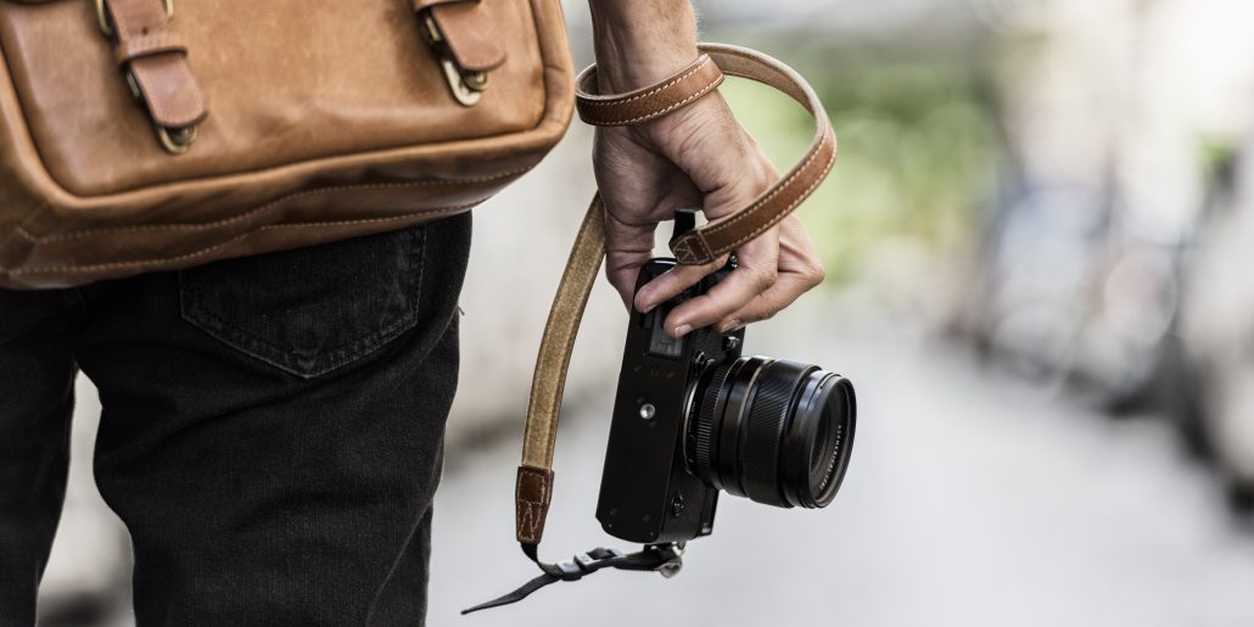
width of the black camera at <715, 427> in scene: 12 cm
the lens focus ring at <765, 432> end-to-end length: 6 cm
gripper opening for the camera lens at <772, 430>: 8 cm
camera depth of the camera lens at <772, 430>: 97 cm
